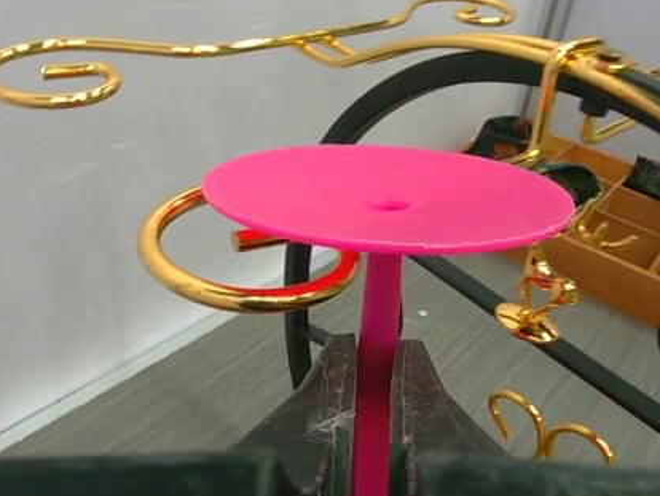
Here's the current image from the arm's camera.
Q: What distance is point column 370, row 232 from the camera at?
A: I'd estimate 108 millimetres.
Q: Can you tell how far point column 267, row 15 is from the camera?
A: That's 448 millimetres.
Q: Tell me the distance from the viewpoint to point column 624, row 11.
A: Somewhere near 753 millimetres.
